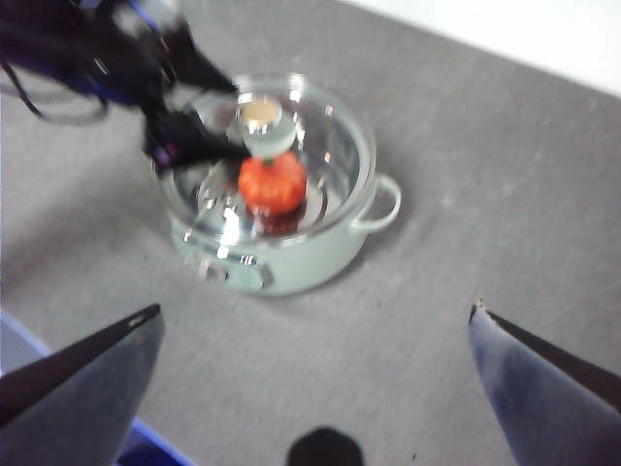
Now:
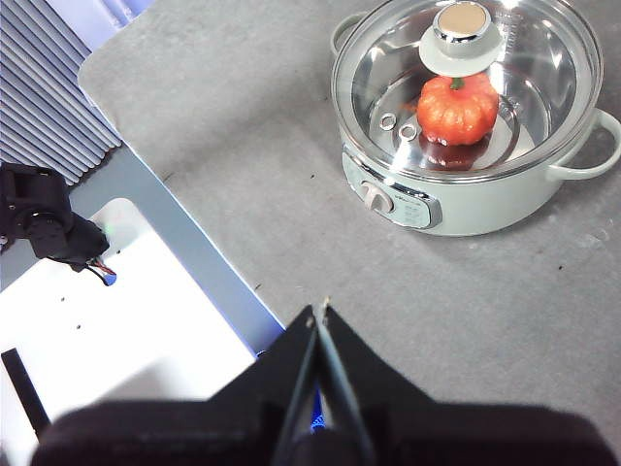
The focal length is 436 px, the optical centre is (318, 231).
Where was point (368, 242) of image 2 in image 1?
[211, 313]
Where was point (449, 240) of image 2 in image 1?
[286, 297]
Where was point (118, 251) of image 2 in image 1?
out of view
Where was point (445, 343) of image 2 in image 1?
[296, 394]
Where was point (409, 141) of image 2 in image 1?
[238, 214]
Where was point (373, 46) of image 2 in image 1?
hidden
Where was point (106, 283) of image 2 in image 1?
out of view
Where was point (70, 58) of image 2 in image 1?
out of view
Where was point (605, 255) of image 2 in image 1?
[409, 288]
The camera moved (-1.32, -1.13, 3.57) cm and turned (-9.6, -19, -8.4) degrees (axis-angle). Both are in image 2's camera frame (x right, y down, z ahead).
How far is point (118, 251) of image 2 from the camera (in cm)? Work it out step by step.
Same point in image 1: out of view, so can't triangulate
Estimated depth ≈ 59.0 cm
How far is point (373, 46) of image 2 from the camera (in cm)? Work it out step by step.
Same point in image 1: hidden, so can't triangulate
Estimated depth ≈ 47.7 cm
